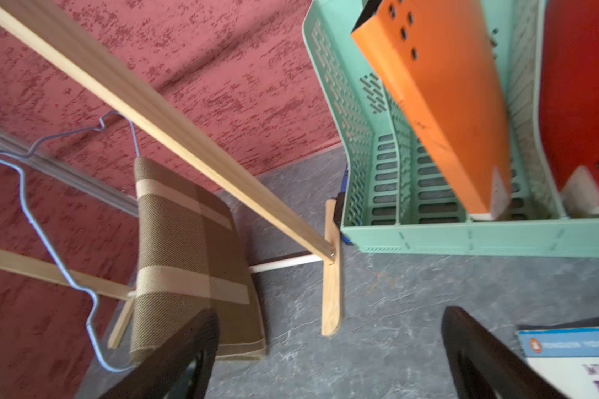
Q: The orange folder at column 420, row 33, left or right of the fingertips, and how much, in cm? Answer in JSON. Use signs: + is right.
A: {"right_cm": 6.4}
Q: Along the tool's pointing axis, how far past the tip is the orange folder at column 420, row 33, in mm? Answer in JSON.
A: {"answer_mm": 135}
